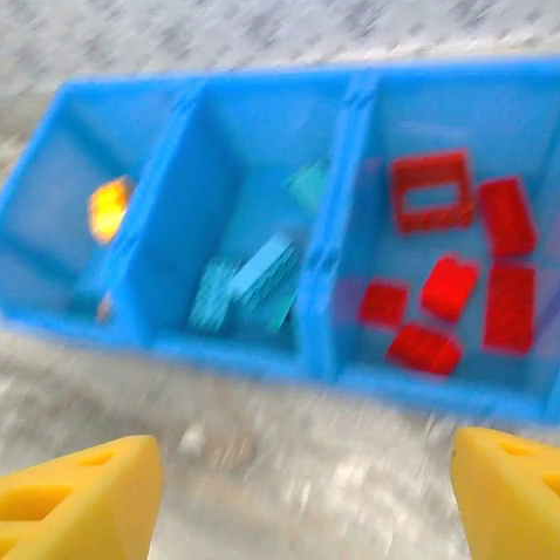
Q: If we want the gripper farther from the yellow lego near (109, 199), do we nudge it right or left?
A: right
Q: How do I get the yellow lego near (109, 199) to the location of the blue bin near (211, 144)? Answer in camera directions: left/right, up/down, forward/back. In inches, please.
A: 4.4 right, then 1.6 up, then 1.9 back
